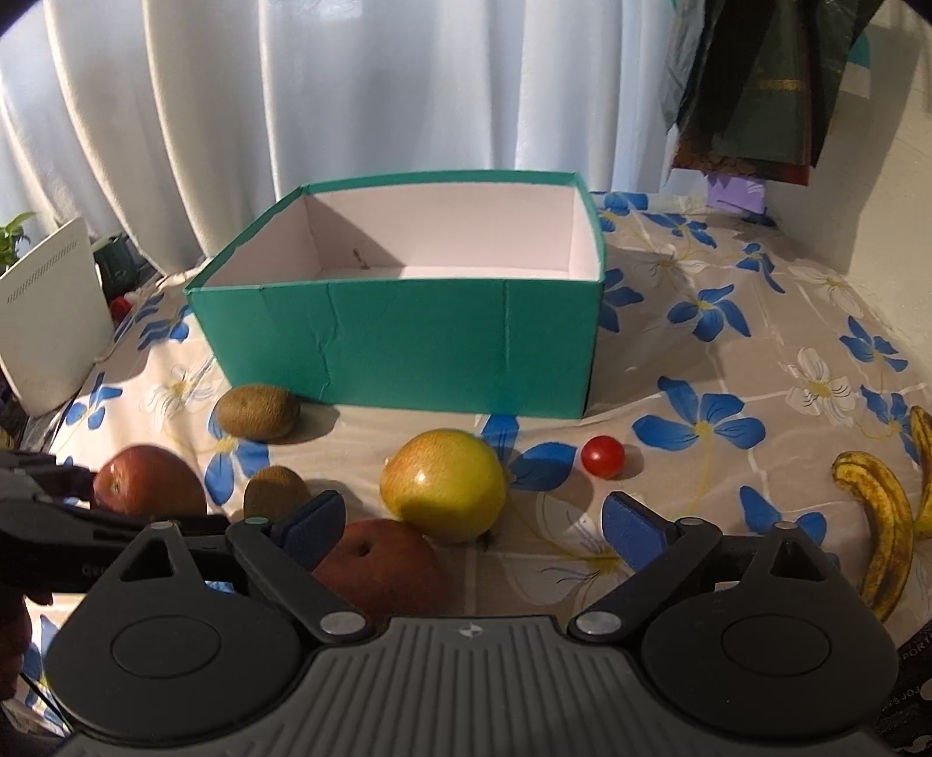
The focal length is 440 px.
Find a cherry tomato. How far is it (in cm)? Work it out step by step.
Location: (603, 457)
Edge pixels: (587, 441), (620, 473)
Apparent span = √((620 - 587)² + (473 - 441)²) = 46 px
True span ≈ 2.8 cm
Distance from the camera = focal length · true span / apparent span = 440 · 2.8 / 46 = 26.8 cm
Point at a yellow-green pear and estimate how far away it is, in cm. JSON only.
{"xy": [444, 483], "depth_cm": 19.9}
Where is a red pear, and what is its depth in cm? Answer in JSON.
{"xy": [379, 568], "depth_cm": 17.3}
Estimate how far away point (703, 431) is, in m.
0.273
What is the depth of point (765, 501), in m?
0.229
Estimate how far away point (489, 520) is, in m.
0.208
